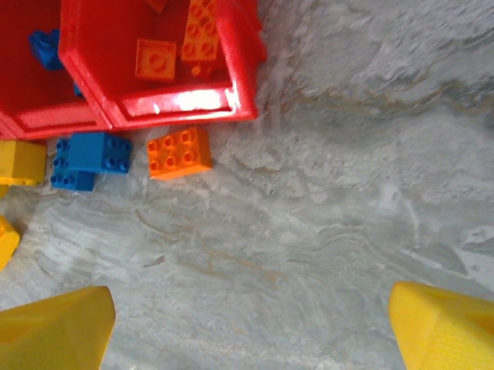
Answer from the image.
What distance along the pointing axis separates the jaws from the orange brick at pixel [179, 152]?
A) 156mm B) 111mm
A
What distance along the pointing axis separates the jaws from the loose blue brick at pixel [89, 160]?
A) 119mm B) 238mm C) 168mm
C
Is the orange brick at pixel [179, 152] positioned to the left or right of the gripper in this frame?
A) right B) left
B
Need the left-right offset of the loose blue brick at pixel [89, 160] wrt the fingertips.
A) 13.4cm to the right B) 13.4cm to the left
B
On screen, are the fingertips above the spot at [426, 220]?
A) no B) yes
A
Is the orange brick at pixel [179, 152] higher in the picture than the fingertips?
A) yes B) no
A
